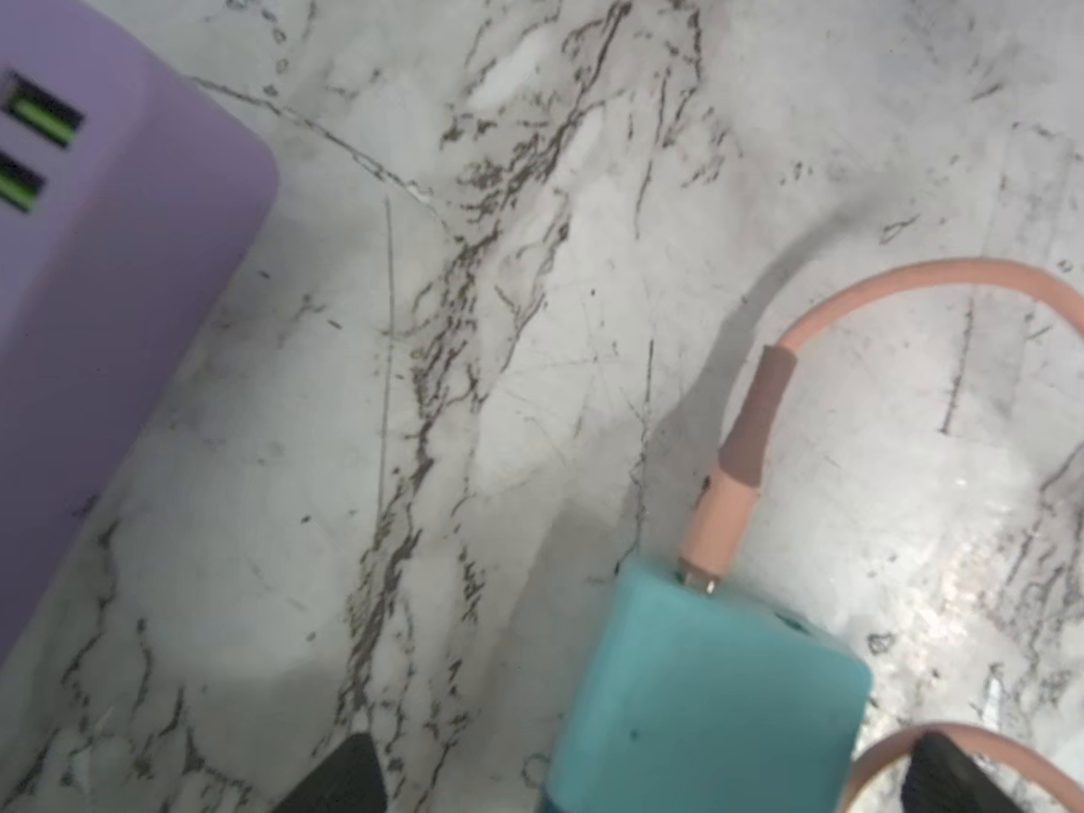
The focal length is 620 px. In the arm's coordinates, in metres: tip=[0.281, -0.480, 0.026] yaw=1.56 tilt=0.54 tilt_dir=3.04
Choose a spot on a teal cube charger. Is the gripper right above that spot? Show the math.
Teal cube charger: at (695, 760)
Where the gripper would land: (633, 763)
Error right in the image ≈ 0.008 m
Error up in the image ≈ 0.006 m
Image right, in the arm's axes = (cos(yaw), sin(yaw)) = (cos(1.56), sin(1.56)) = (0.011, 1.000)
Image up, in the arm's axes = (-sin(yaw), cos(yaw)) = (-1.000, 0.011)
Move = error right × image right + error up × image up = 0.008 × (0.011, 1.000) + 0.006 × (-1.000, 0.011) = (-0.006, 0.008) m
Goal = tip + move = (0.281, -0.480) + (-0.006, 0.008) = (0.275, -0.472) m
Length of the move = √((-0.006)² + 0.008²) = 0.010 m
Lined up (within 0.02 m)? 0.010 < 0.02, so yes
